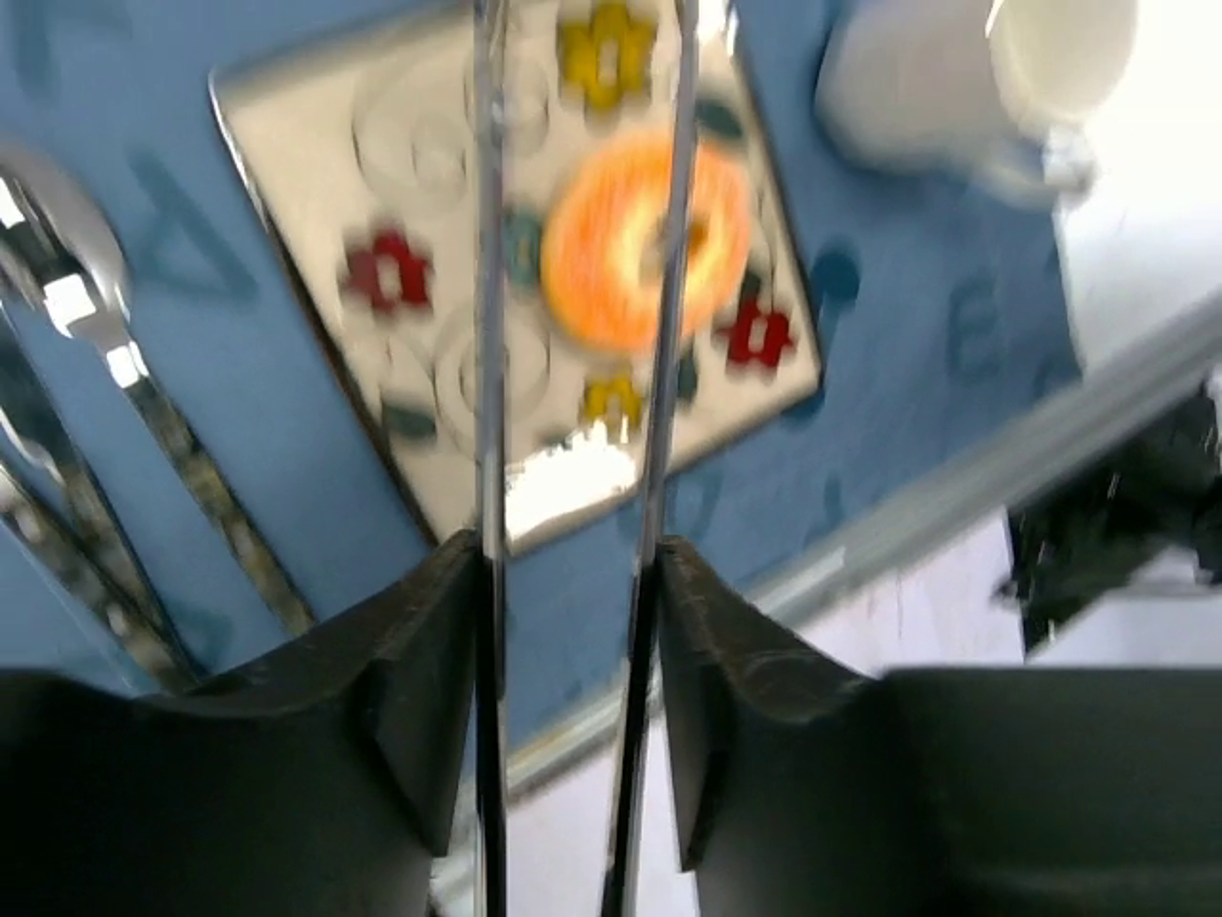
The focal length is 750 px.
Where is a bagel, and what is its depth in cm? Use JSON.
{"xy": [600, 256], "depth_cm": 29.2}
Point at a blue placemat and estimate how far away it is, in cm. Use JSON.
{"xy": [944, 329], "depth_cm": 42.4}
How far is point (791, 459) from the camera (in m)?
0.400
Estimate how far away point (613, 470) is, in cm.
35.0
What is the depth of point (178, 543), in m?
0.295
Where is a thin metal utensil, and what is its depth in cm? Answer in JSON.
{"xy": [58, 234], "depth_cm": 24.6}
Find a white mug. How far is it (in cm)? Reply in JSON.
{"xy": [961, 85], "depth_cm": 28.3}
